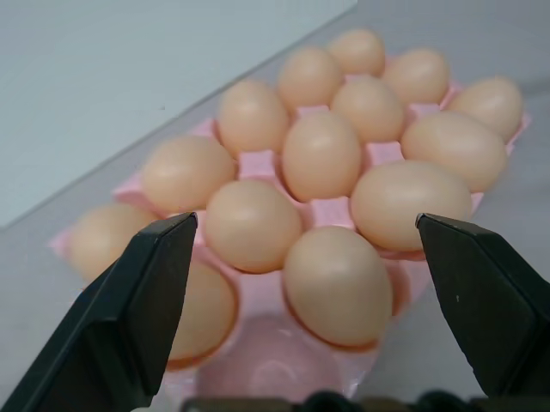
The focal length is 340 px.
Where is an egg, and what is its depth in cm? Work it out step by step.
Position in the image: (449, 139)
Endpoints: (411, 124), (502, 170)
Size in the image = √((502 − 411)² + (170 − 124)²) = 102 px
Real size ≈ 4.5 cm
Depth = focal length × real size / size in the image = 340 × 4.5 / 102 = 15.0 cm
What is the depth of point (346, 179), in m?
0.151
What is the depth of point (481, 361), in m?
0.073
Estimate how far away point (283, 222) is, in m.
0.134
